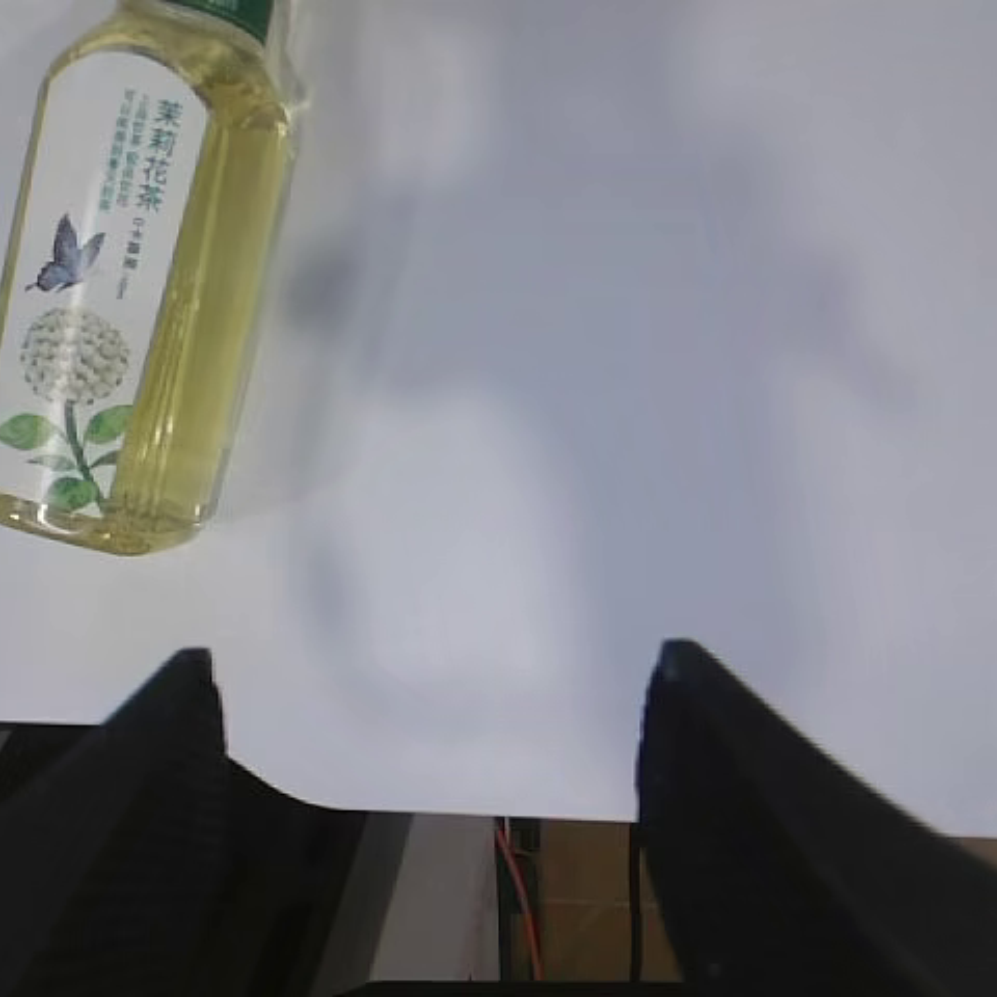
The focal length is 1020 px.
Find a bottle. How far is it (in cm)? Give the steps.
Pixel: (163, 150)
Edges: (12, 239), (258, 290)
Size in the image = √((258 - 12)² + (290 - 239)²) = 251 px
True size ≈ 6.8 cm
Distance = focal length · true size / size in the image = 1020 · 6.8 / 251 = 27.6 cm
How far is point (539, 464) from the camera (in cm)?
31.5
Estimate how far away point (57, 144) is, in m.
0.263
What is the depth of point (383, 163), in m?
0.315
